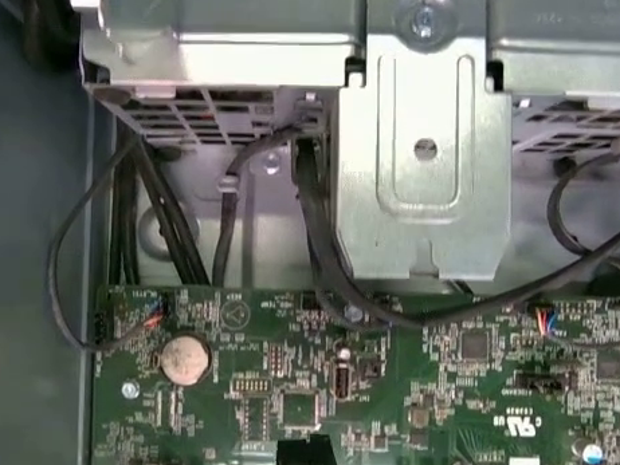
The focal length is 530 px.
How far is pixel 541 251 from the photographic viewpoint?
247 millimetres

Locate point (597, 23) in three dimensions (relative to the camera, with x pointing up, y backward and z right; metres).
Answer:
(0.058, -0.153, 0.080)

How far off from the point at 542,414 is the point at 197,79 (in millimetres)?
196

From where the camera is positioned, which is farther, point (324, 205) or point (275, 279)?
point (275, 279)

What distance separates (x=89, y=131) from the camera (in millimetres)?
215

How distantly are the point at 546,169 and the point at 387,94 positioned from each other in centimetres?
13.4

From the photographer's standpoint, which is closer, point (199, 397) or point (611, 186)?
point (199, 397)

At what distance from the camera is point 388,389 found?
22.7 cm

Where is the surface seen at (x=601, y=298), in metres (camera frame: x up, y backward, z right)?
(-0.028, -0.235, 0.125)

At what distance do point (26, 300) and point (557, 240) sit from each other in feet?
0.666

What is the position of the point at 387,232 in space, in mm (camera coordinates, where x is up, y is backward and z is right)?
(0, -148, 21)

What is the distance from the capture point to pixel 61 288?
0.629 ft

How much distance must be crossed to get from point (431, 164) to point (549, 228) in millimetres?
125

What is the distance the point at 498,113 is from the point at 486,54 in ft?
0.058

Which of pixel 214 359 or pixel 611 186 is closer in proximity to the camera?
pixel 214 359

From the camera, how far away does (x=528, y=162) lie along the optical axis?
0.249m

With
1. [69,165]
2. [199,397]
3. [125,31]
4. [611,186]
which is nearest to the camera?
[125,31]

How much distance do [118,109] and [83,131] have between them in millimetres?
44

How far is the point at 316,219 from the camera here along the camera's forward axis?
0.519 feet

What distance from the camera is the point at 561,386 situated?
0.225m

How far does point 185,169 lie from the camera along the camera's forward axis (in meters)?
0.244

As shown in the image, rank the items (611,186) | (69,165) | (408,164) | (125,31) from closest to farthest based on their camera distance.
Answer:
(125,31), (408,164), (69,165), (611,186)

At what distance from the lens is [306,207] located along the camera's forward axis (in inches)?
6.28
